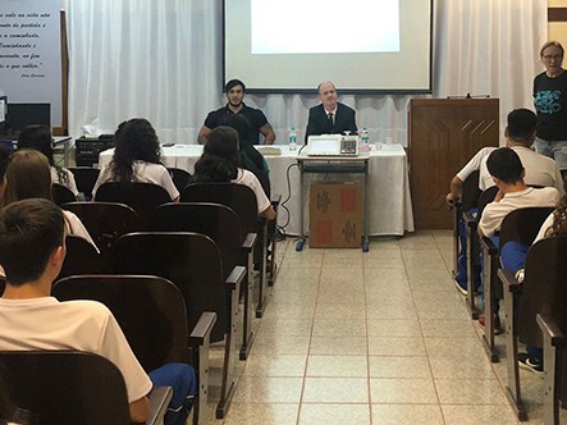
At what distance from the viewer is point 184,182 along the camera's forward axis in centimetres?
602

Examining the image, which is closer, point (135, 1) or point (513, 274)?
point (513, 274)

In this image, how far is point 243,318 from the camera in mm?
4942

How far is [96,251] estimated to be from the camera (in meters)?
3.52

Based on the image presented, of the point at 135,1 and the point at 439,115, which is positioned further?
the point at 135,1

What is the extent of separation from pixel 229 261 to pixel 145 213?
72 centimetres

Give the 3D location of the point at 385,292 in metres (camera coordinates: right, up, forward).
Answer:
(0.64, -0.50, 6.11)

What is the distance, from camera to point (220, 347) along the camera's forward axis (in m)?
4.91

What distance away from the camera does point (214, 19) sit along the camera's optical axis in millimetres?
9323

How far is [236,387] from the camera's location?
4.38 metres

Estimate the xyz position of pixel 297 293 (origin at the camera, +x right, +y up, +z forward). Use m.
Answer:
(0.09, -0.50, 6.11)

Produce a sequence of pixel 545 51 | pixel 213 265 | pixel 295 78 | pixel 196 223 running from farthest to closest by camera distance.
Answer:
pixel 295 78, pixel 545 51, pixel 196 223, pixel 213 265

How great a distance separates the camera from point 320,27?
354 inches

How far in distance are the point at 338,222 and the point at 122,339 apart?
532 cm

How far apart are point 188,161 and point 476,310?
3011 mm

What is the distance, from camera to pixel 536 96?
7130 mm

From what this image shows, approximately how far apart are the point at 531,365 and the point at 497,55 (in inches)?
205

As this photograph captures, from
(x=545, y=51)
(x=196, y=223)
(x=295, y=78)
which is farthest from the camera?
(x=295, y=78)

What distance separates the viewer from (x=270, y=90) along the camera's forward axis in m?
9.18

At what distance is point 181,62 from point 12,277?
7197 mm

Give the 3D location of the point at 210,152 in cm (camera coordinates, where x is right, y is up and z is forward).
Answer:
(-40, 33, 551)

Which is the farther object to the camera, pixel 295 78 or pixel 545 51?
pixel 295 78

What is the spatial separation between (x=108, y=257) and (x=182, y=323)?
31.6 inches
